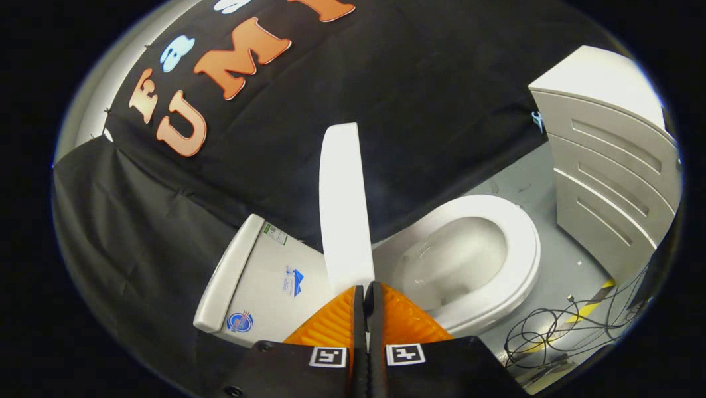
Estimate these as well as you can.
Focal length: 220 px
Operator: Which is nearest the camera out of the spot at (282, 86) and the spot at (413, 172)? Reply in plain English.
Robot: That's the spot at (282, 86).
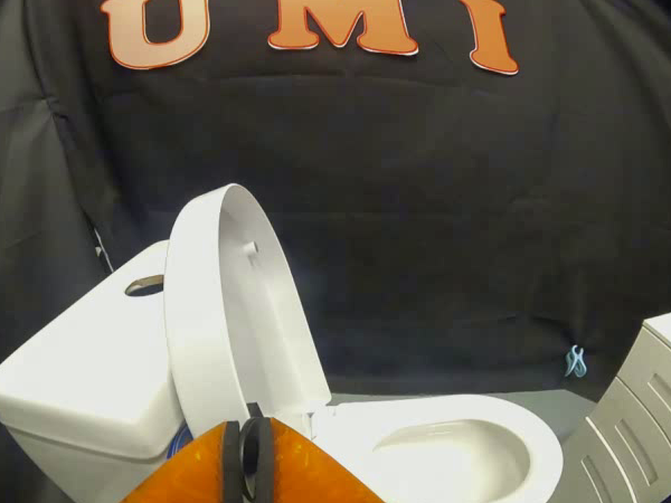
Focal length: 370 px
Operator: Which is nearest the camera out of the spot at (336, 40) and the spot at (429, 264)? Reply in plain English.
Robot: That's the spot at (336, 40).
